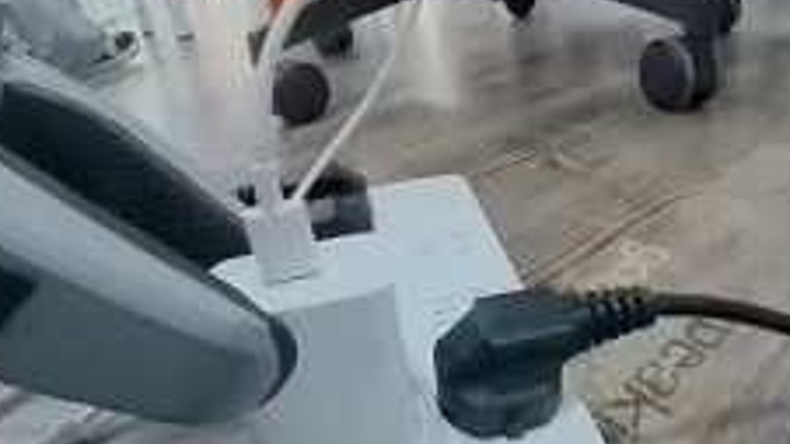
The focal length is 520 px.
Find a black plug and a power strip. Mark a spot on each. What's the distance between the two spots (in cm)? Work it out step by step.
Black plug: pixel (508, 347), depth ≈ 12.7 cm
Power strip: pixel (431, 235), depth ≈ 22.6 cm
Difference across the image ≈ 4.0 cm
Depth difference = 22.6 − 12.7 = 9.9 cm
Straight-line distance = √(difference across the image² + depth difference²) = √(4.0² + 9.9²) = 10.7 cm
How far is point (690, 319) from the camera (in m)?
0.20
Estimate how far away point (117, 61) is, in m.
1.21
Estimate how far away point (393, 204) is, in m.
0.25
